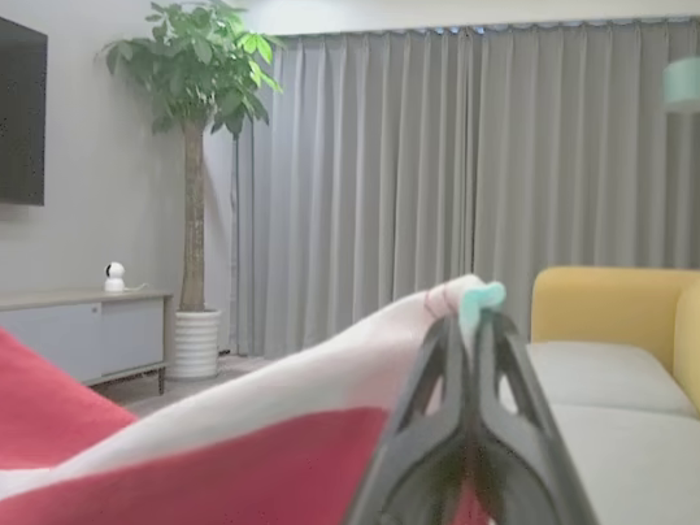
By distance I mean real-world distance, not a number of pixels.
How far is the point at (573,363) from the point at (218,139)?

roughly 9.3ft

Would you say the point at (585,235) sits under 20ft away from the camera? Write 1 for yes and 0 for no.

1

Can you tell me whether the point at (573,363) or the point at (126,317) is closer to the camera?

the point at (573,363)

